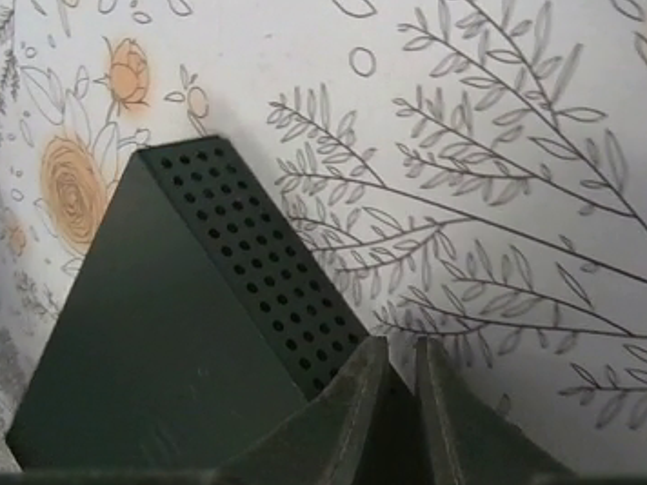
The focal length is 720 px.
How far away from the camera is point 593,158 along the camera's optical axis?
11.6cm

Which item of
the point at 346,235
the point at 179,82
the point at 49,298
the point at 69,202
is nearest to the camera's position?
the point at 346,235

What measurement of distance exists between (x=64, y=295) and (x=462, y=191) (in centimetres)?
17.5

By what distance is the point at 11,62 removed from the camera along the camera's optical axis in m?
0.245

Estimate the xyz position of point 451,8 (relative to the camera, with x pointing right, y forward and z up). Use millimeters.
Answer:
(23, 128, 42)

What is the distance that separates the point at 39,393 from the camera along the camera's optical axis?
0.799 ft

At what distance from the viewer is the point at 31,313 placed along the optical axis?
28.6 cm

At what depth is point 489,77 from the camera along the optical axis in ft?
0.413

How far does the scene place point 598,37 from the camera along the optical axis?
0.111 m

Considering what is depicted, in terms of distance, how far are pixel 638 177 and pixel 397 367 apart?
2.78 inches

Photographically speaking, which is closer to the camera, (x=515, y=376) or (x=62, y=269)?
(x=515, y=376)

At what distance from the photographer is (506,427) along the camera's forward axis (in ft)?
0.311

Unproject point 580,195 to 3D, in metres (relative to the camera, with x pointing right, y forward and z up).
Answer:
(0.044, 0.119, 0.008)

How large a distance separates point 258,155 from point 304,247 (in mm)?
25

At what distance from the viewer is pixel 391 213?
149 mm

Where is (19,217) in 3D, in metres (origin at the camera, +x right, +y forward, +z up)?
(-0.109, 0.271, 0.009)

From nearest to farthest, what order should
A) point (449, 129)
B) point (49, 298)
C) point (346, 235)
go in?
point (449, 129) → point (346, 235) → point (49, 298)

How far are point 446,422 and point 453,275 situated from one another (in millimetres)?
51

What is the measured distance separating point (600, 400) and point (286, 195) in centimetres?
8.4

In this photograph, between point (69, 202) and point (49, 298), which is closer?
point (69, 202)

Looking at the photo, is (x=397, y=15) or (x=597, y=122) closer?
(x=597, y=122)

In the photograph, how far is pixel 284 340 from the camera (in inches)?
5.98
